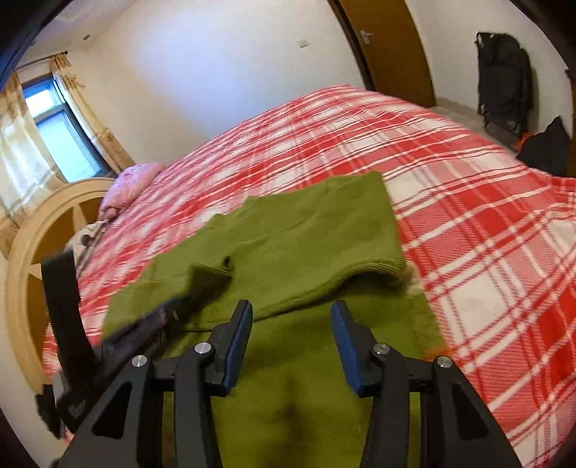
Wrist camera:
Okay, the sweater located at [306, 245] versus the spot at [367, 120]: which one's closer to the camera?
the sweater located at [306, 245]

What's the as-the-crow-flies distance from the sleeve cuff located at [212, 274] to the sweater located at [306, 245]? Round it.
0.11m

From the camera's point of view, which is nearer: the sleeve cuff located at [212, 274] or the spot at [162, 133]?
the sleeve cuff located at [212, 274]

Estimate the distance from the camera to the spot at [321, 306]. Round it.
0.17m

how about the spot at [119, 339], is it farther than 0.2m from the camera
no

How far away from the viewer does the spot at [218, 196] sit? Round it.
0.46m

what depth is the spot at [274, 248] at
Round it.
0.25m

